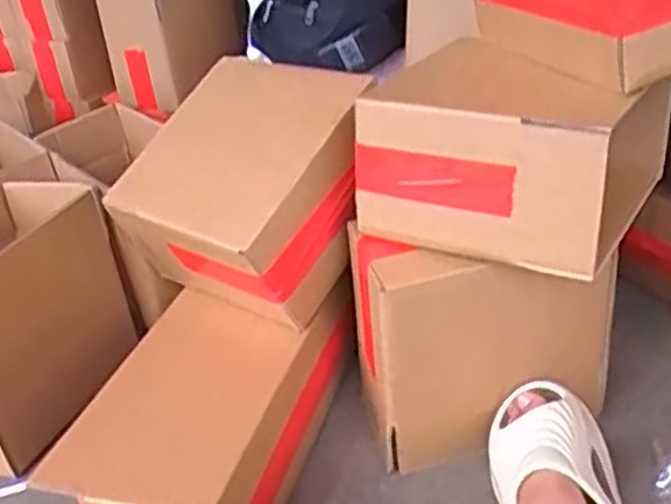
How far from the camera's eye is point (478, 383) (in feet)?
2.855

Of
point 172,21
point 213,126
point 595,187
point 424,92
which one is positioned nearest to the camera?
point 595,187

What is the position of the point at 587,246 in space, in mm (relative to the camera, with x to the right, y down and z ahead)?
(224, -5, 721)

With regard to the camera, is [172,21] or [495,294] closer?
[495,294]

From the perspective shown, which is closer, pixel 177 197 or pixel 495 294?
pixel 495 294

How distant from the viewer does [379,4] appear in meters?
1.351

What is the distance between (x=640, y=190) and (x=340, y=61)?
66.9cm

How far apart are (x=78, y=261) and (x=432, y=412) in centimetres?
48.0

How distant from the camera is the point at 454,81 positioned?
861mm

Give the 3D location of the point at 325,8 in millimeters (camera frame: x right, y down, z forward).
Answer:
(-16, -399, 1343)

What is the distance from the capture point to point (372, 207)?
2.715 ft

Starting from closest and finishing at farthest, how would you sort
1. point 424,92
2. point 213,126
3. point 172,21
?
1. point 424,92
2. point 213,126
3. point 172,21

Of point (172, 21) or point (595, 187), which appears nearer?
point (595, 187)

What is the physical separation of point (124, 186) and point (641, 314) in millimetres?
681

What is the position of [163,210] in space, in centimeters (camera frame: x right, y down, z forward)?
(-21.6, -5.2, 103.5)

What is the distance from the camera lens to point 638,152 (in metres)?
0.829

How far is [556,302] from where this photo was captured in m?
0.838

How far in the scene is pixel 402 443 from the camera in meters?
0.883

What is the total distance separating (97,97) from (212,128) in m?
1.073

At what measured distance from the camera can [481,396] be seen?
877 mm

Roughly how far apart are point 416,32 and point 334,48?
18.9cm

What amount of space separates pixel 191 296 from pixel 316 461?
0.244m

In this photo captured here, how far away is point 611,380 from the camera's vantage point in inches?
39.04
